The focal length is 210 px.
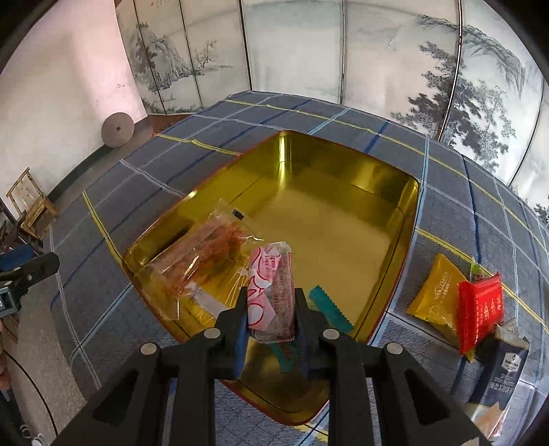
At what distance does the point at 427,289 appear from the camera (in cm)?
14.5

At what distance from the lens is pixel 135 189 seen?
276 mm

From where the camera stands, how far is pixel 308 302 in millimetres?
143

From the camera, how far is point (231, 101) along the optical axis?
0.49 m

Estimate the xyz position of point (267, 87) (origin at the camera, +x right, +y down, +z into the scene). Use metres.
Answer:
(-0.015, -0.801, 0.924)

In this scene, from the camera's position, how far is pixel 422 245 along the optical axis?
0.18 meters

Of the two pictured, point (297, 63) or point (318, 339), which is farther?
point (297, 63)

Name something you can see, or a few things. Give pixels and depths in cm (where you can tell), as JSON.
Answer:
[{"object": "pink-and-white packet", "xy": [271, 285], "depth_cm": 10.2}, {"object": "gold-lined tin box", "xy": [343, 191], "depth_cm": 23.4}, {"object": "clear-wrapped orange snack bag", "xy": [202, 254]}, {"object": "tabletop", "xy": [446, 178], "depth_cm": 25.5}]

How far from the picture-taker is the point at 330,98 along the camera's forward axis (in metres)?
0.83

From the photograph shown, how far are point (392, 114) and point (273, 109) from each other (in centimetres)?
65.2

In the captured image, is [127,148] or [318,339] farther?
[127,148]

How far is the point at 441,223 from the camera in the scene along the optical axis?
19.9 centimetres

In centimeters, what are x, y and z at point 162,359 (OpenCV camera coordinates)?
(-4.0, 4.6, 6.2)

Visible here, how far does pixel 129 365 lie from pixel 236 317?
0.164 feet

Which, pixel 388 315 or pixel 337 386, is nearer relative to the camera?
pixel 337 386

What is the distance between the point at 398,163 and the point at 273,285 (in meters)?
0.30

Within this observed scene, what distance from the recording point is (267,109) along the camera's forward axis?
0.42 metres

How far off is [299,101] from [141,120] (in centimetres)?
283.1
